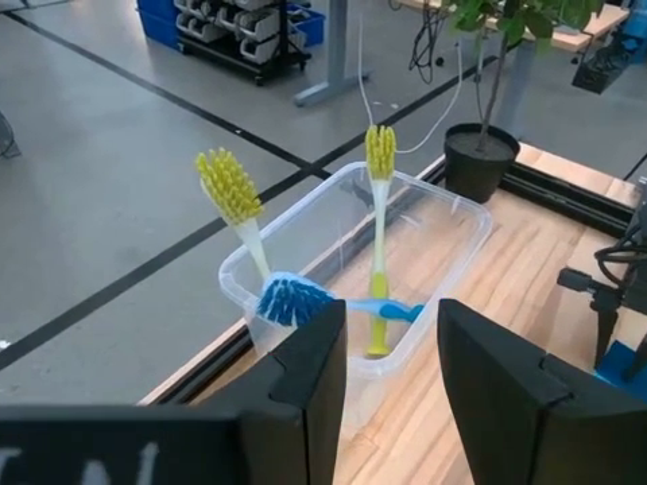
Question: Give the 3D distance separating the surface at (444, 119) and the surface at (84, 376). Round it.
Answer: Between the surface at (444, 119) and the surface at (84, 376), the distance is 2.4 m.

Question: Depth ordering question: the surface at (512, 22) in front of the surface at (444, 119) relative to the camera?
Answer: yes

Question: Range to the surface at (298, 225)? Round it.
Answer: Looking through the camera, the surface at (298, 225) is about 0.5 m away.

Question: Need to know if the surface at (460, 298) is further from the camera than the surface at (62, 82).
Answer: no

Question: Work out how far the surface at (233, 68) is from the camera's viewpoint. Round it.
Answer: Relative to the camera, the surface at (233, 68) sits at a depth of 3.2 m.

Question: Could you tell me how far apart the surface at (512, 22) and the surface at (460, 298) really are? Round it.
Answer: Straight-line distance, the surface at (512, 22) to the surface at (460, 298): 0.4 m.

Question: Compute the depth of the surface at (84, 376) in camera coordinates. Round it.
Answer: The picture puts the surface at (84, 376) at a depth of 1.4 m.

